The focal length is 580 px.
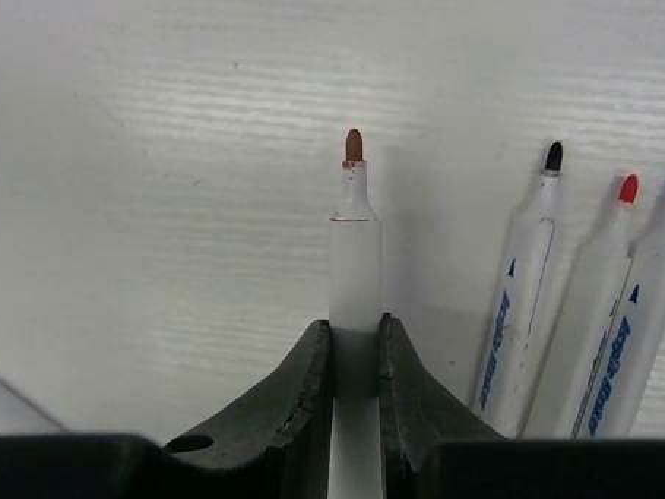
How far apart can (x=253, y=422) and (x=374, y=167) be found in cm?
9.0

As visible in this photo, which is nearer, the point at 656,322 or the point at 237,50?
the point at 656,322

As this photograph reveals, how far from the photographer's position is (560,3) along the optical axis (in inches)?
5.53

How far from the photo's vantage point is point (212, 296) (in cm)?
17.4

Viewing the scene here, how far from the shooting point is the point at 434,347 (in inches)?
6.31

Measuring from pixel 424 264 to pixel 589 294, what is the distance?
1.73 inches

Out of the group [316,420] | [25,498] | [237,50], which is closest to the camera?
[25,498]

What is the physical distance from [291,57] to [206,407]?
0.106 metres

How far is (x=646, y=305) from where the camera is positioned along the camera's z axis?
141 millimetres

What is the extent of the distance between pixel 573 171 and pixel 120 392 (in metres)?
0.150

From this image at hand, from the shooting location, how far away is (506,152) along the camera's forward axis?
0.148 m

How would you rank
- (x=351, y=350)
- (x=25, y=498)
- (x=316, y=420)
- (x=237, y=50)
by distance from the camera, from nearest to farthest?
1. (x=25, y=498)
2. (x=316, y=420)
3. (x=351, y=350)
4. (x=237, y=50)

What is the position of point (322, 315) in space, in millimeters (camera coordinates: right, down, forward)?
(-3, 19, 167)

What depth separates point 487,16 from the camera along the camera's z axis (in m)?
0.145

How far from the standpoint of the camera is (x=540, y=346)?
151mm

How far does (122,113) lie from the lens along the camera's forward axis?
17.3 centimetres

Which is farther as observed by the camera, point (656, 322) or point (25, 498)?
point (656, 322)

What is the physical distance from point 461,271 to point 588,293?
34mm

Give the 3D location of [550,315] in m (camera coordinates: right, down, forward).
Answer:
(0.058, 0.017, 0.149)

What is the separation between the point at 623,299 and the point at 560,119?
49 millimetres

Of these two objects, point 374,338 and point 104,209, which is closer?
point 374,338

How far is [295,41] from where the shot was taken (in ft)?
0.517

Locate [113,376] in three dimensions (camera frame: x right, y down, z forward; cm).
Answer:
(-6.9, 4.0, 18.6)
